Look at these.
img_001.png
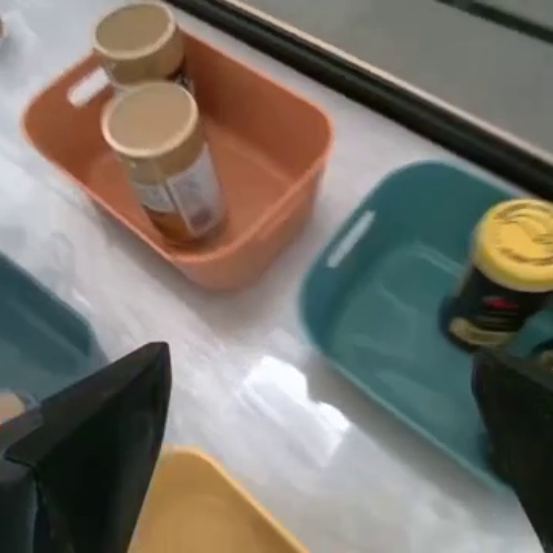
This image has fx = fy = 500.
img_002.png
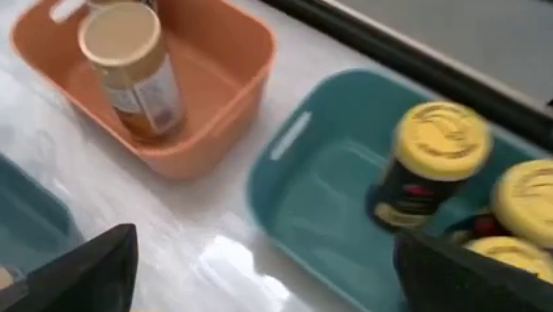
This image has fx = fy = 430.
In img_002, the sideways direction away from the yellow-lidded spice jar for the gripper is left.
